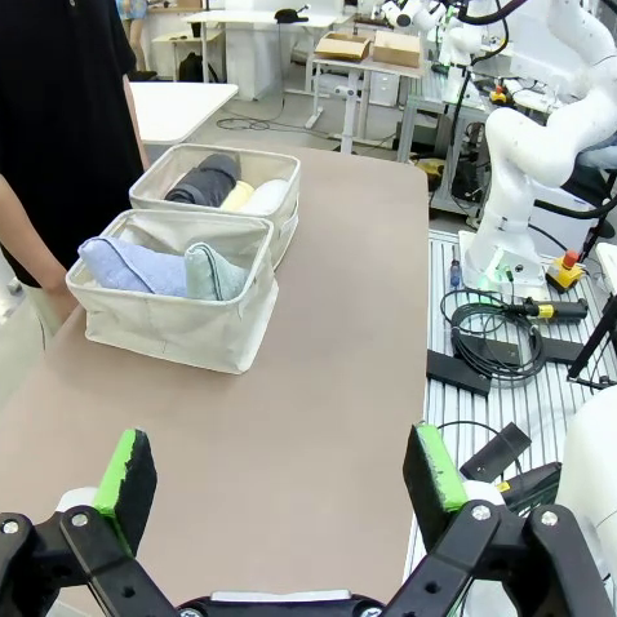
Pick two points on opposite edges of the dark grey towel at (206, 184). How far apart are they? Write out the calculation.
Real span ≈ 8.2 cm
Edges: (192, 170), (223, 202)
Span in the image = √((223 − 192)² + (202 − 170)²) = 45 px
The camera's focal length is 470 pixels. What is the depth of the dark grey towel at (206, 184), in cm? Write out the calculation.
Depth = focal length × real span / span in the image = 470 × 8.2 / 45 = 85.6 cm
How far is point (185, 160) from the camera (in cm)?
95.1
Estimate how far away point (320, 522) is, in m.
0.524
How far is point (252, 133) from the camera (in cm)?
365.6
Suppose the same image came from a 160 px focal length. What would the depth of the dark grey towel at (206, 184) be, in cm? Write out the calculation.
Depth = focal length × real span / span in the image = 160 × 8.2 / 45 = 29.2 cm
